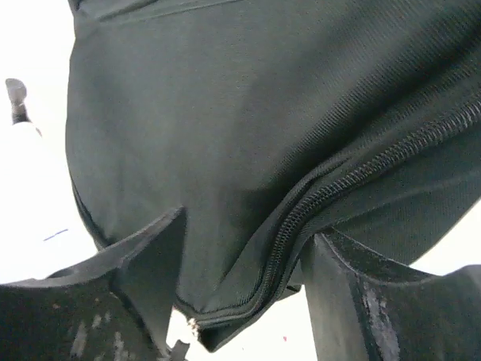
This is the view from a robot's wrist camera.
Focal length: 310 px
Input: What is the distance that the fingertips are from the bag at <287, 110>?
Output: Approx. 0.068 m
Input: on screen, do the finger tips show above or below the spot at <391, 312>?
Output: Above
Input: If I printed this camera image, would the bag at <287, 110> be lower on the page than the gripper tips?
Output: No
